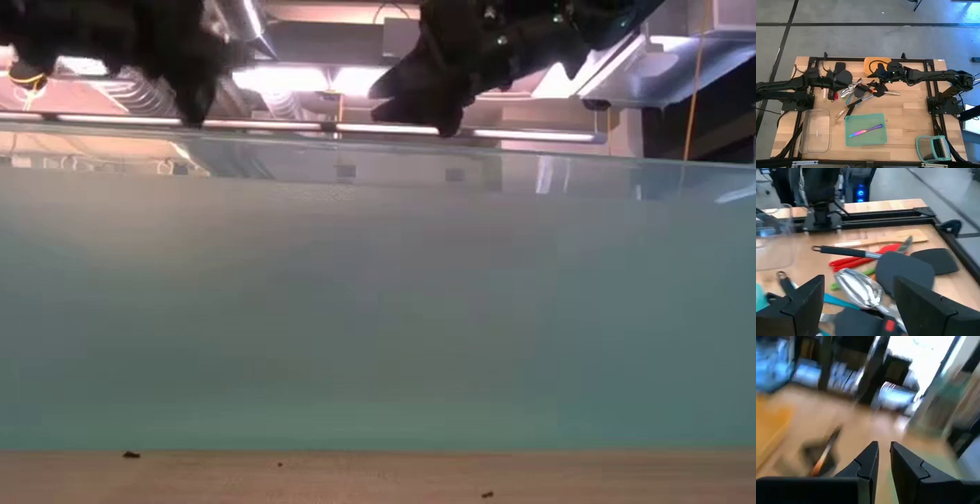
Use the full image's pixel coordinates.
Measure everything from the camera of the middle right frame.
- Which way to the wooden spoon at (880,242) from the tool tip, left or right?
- Right
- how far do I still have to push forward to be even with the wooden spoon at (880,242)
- 14.9 inches
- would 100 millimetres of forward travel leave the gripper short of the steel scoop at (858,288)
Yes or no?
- Yes
